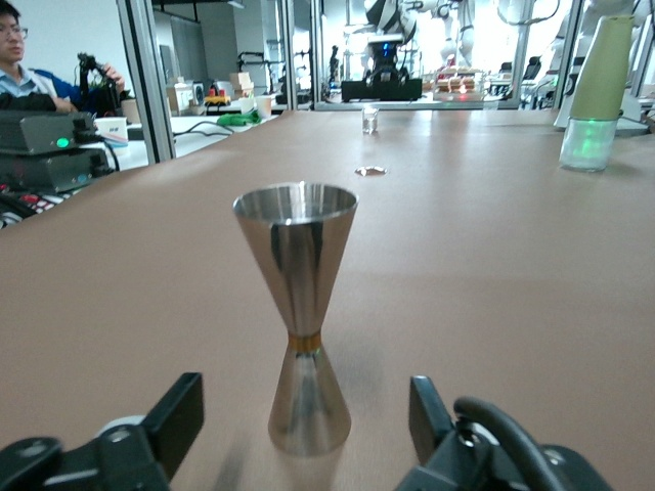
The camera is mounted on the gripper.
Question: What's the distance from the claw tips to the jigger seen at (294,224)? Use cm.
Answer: about 7.9 cm

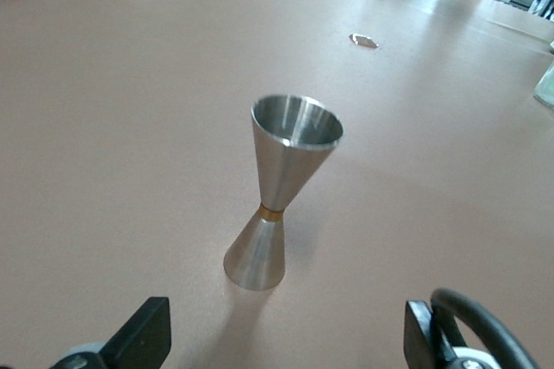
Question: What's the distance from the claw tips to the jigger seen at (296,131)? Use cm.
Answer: about 9.8 cm

